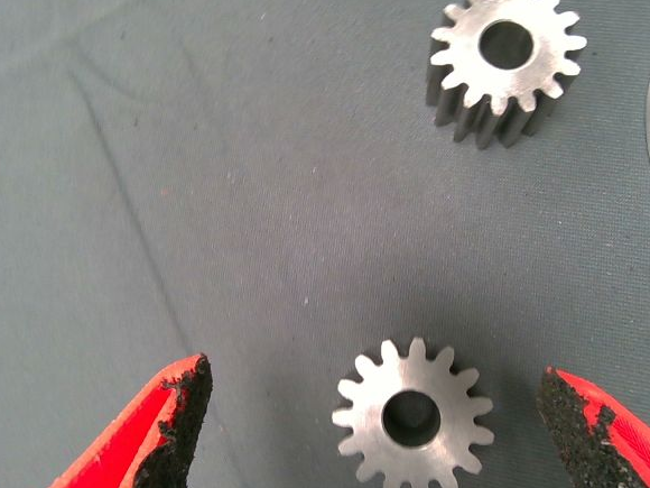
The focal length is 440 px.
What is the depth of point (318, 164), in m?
0.147
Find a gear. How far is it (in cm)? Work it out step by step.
Position in the image: (414, 451)
Edges: (338, 426), (475, 417)
Size in pixels = sqrt((475 - 338)^2 + (426 - 417)^2) = 137 px
Real size: about 3.7 cm
Depth = focal length * real size / size in pixels = 440 * 3.7 / 137 = 11.9 cm
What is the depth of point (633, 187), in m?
0.133
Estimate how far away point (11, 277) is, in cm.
15.8
